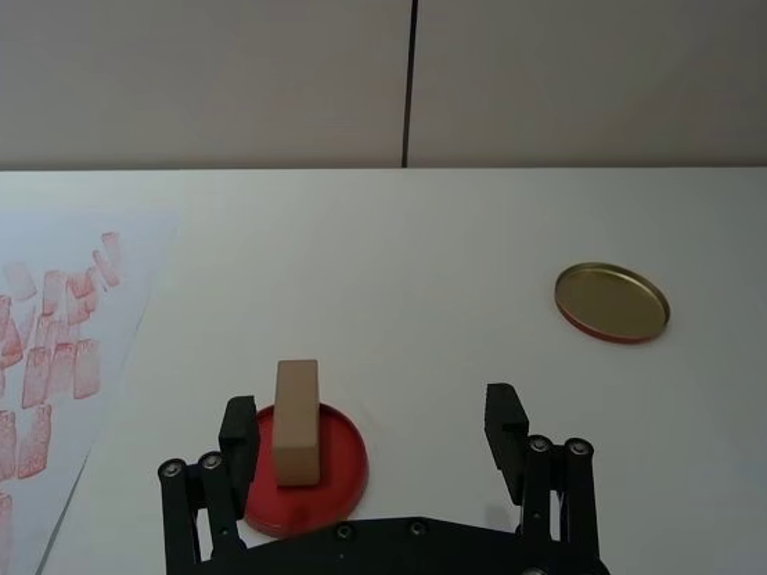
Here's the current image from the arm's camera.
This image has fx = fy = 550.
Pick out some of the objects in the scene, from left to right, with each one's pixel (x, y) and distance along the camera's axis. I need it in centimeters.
- red ink pad: [270, 509], 23.0 cm
- wooden block: [296, 426], 22.3 cm
- gold jar lid: [604, 301], 32.2 cm

